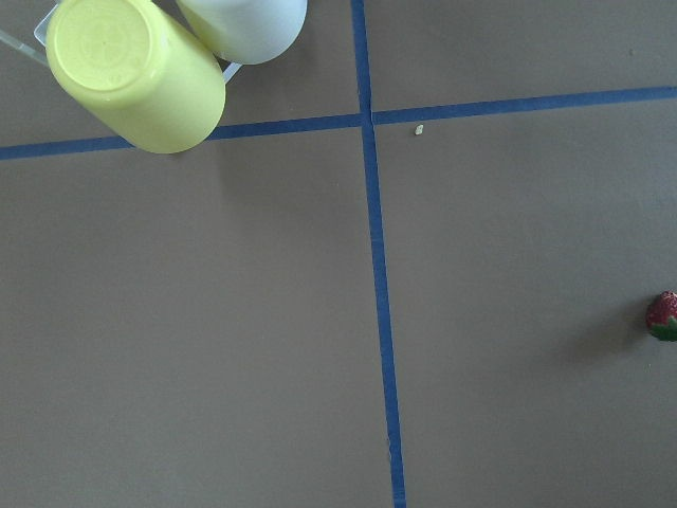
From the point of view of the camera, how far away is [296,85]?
37.4cm

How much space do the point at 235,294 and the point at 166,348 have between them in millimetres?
69

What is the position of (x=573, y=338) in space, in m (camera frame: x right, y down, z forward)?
(0.181, 0.063, 0.380)

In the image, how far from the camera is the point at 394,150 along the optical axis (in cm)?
37.5

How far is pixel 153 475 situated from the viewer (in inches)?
15.27

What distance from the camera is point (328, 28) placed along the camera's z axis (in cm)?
37.2

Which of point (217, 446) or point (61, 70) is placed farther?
point (217, 446)

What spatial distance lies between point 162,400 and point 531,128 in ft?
1.160

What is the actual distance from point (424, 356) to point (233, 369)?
0.149 metres

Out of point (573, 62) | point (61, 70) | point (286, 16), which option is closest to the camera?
point (61, 70)

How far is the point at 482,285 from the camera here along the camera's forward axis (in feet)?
1.243

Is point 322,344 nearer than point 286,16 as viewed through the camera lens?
No

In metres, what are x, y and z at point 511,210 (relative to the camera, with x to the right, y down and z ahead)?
(0.132, -0.036, 0.376)

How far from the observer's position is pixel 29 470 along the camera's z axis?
15.30 inches

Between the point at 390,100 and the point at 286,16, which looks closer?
the point at 286,16

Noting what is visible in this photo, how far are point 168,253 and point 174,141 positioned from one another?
125 millimetres

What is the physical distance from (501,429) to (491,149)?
0.216 metres

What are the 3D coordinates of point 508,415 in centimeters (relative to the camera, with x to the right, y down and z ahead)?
(13.2, 12.3, 38.3)

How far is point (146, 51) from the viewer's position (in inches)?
8.61

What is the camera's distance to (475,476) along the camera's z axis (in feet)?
1.264

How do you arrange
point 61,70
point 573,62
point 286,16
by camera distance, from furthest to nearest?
point 573,62
point 286,16
point 61,70

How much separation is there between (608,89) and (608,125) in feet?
0.089

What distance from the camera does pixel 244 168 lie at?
1.236 feet
